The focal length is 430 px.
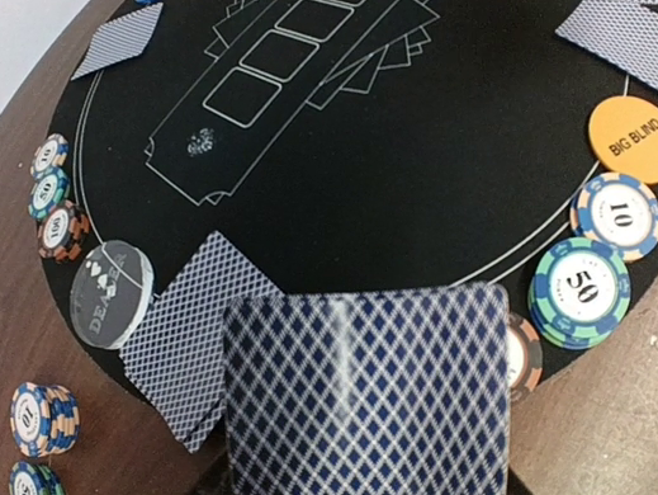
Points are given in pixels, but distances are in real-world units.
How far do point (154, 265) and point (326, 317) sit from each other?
178 millimetres

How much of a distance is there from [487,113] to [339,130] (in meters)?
0.074

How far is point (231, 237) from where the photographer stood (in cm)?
20.7

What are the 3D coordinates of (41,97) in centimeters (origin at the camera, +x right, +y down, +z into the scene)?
(-28.9, -14.6, 34.2)

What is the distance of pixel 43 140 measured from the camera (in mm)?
309

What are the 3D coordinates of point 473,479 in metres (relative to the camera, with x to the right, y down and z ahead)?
(0.024, 0.039, 0.062)

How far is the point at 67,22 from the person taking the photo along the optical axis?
1.279 ft

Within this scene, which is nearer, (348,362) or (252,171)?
(348,362)

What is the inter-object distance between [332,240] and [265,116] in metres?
0.088

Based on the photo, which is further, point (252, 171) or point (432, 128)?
point (252, 171)

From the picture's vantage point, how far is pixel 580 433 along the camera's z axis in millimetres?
134

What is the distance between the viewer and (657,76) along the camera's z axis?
16.2 centimetres

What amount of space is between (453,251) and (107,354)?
0.186 meters

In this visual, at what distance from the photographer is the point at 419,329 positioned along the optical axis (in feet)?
0.215

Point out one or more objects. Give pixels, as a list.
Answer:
- clear round button [110,290]

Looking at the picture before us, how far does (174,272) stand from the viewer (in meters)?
0.211

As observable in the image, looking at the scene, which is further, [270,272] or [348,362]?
[270,272]

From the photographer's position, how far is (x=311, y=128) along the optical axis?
215 millimetres
